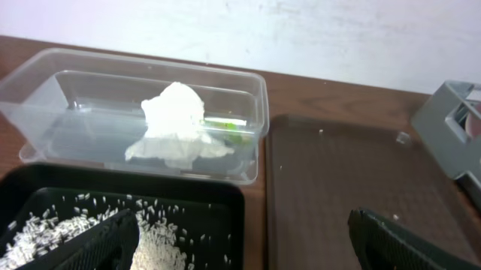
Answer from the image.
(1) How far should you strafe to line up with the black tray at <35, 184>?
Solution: 256 mm to the left
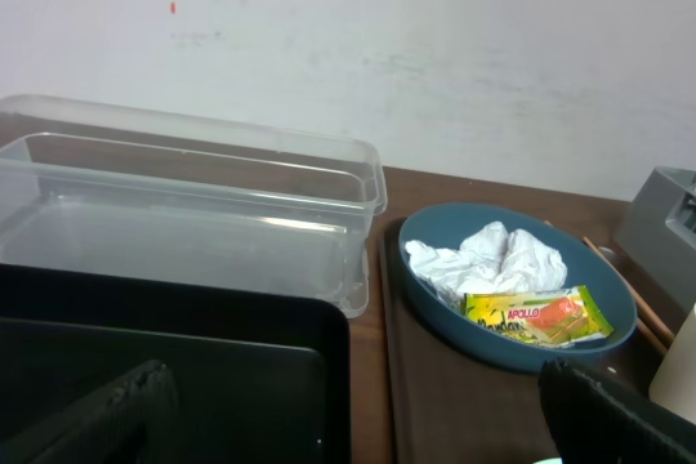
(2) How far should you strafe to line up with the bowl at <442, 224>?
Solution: 90 mm to the right
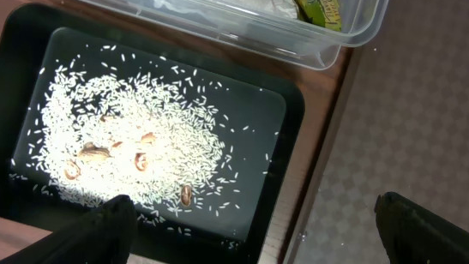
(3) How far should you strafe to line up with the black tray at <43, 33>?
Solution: 206 mm to the left
